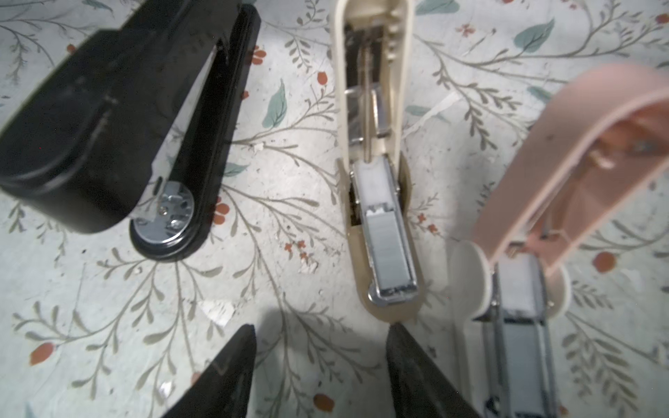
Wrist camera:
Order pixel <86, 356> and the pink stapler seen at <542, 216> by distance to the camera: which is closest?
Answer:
the pink stapler seen at <542, 216>
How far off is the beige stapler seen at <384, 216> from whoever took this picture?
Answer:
9.4 cm
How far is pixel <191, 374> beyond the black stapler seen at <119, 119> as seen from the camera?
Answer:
2.8 cm
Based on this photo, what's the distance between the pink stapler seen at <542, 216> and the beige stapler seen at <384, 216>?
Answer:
4.9 cm
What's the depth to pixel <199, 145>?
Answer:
12.3 cm
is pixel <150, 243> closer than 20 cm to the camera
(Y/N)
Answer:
Y
